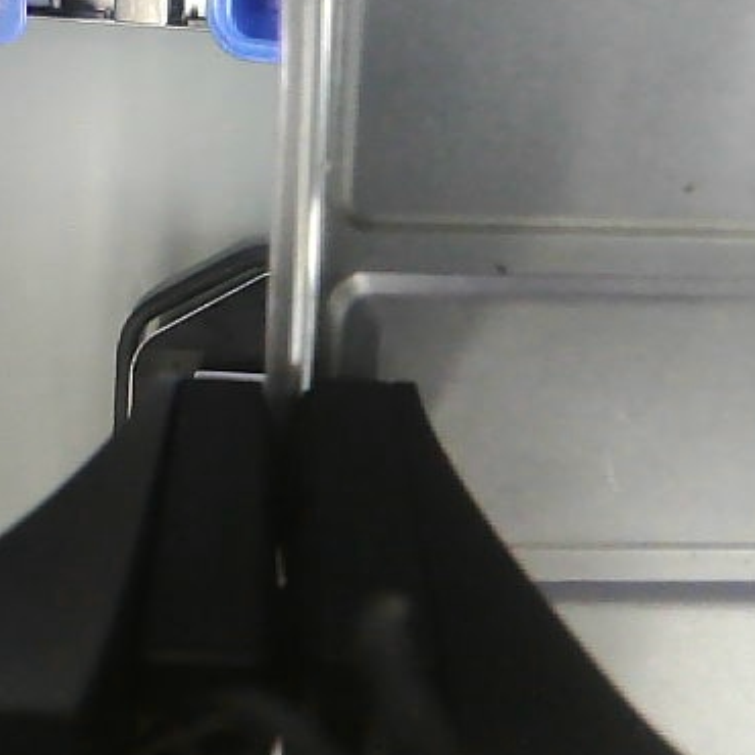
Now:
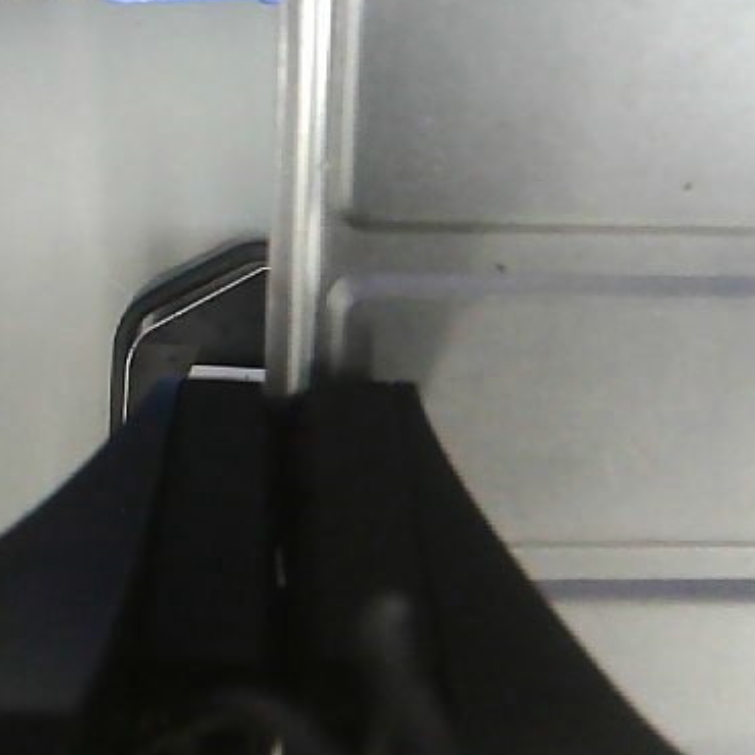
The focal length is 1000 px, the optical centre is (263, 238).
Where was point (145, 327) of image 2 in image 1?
[150, 331]
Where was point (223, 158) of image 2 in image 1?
[234, 162]
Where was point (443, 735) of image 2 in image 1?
on the gripper
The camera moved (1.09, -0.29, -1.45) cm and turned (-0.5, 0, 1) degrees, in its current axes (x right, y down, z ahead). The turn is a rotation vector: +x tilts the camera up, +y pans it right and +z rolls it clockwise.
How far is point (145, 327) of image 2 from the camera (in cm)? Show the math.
Same point in image 1: (150, 331)
Lens distortion: small
Corrected for the turn = (150, 331) rotated by (0.5, 0, -1) degrees = (152, 324)
Shift in x = 152 - 145 = 7 px, too small to triangulate
Depth ≈ 95.9 cm
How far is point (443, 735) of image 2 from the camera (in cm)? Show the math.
Same point in image 1: it moves with the camera, so can't triangulate
Depth ≈ 6.6 cm
